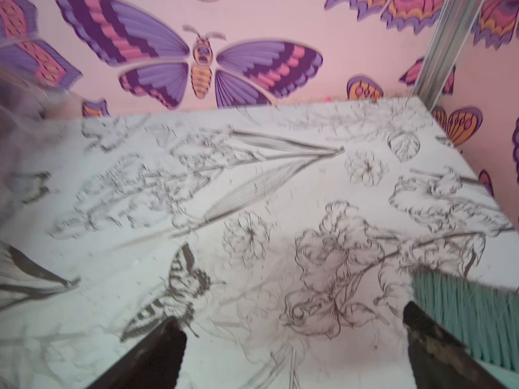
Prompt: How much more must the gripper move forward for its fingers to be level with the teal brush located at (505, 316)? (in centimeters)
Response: 7.2 centimeters

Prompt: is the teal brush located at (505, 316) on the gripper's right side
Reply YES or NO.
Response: YES

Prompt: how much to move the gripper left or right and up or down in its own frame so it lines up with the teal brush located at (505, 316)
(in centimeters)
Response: right: 17.8 centimeters, then down: 8.5 centimeters

